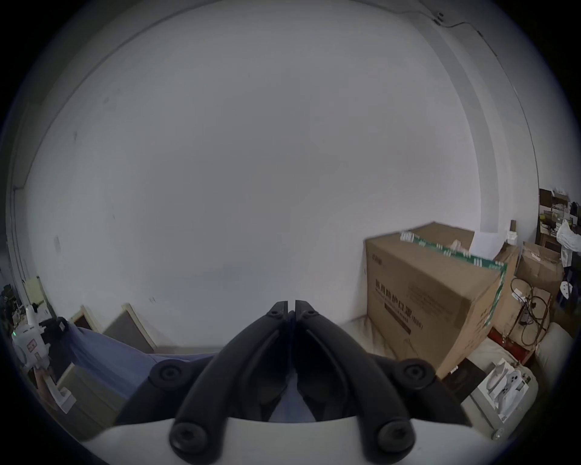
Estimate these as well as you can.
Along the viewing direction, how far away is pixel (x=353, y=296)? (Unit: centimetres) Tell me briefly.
About 87.6 cm from the camera.
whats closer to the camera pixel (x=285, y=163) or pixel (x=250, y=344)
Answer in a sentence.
Pixel (x=250, y=344) is nearer the lens.
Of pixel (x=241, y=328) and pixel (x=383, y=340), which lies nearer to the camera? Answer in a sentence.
Pixel (x=383, y=340) is in front.
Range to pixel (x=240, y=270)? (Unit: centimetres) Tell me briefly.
About 76.9 cm from the camera.
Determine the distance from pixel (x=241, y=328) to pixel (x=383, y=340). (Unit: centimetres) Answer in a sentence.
The distance is about 76.2 cm.
